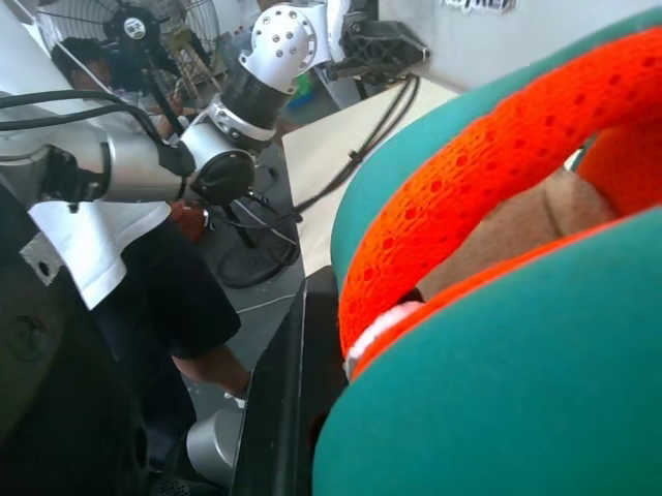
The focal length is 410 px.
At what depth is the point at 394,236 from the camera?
0.060 m

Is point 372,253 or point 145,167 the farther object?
point 145,167

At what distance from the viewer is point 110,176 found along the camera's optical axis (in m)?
0.314

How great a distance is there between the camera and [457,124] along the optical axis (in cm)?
6.1

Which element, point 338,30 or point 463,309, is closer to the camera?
point 463,309

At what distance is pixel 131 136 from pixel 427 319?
1.099 feet

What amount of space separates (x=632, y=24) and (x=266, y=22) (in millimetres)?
331

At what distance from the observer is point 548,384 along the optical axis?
0.156 feet

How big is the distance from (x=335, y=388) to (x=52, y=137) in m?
0.300

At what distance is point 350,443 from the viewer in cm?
5.6

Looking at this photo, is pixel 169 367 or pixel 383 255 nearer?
pixel 383 255

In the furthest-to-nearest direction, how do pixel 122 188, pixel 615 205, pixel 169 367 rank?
pixel 169 367, pixel 122 188, pixel 615 205

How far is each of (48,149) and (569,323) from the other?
0.320m

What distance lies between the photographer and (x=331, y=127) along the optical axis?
2.287 feet

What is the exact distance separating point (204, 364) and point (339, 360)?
2.965 feet

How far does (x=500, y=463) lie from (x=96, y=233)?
0.599m

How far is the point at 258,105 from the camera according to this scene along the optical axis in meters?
0.360

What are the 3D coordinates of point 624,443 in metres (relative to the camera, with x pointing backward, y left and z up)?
(-0.046, -0.034, -0.022)

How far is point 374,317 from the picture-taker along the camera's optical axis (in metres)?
0.063

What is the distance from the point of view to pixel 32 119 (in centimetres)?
26.3

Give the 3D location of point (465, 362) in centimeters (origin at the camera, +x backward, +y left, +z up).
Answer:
(-5.1, -1.8, -1.4)

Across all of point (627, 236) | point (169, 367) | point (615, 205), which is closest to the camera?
point (627, 236)

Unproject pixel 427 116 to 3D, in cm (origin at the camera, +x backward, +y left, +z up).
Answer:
(-7.0, -1.8, 2.3)
